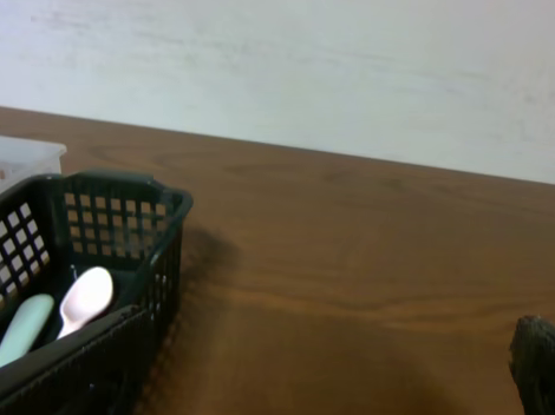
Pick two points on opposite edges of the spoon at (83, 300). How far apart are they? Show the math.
Physical span ≈ 4.8 cm
Endpoints: (64, 321), (110, 274)
Span in the image = √((110 - 64)² + (321 - 274)²) = 66 px
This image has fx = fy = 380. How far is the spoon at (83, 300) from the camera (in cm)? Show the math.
Distance = focal length · physical span / span in the image = 380 · 4.8 / 66 = 27.6 cm
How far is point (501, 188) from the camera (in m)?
0.588
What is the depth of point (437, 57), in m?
0.524
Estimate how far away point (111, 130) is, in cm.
57.9
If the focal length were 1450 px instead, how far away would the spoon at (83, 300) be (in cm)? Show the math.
Distance = focal length · physical span / span in the image = 1450 · 4.8 / 66 = 105.5 cm
